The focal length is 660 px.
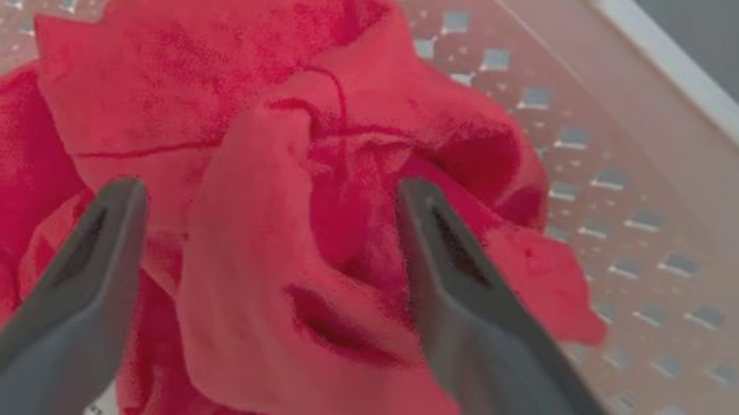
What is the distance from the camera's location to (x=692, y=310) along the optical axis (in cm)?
14.8

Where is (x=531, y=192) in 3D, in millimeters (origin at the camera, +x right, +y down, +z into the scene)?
(33, -3, 142)

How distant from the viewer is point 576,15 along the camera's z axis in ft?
0.39

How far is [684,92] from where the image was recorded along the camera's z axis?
11.7cm

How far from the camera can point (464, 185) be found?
0.431 feet

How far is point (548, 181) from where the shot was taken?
152 millimetres

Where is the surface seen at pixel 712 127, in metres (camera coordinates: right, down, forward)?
(0.058, -0.014, 0.118)

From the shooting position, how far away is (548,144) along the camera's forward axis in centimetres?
14.4

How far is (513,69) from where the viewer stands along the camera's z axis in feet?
0.44

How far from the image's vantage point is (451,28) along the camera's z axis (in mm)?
136

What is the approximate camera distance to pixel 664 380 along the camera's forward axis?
161 mm
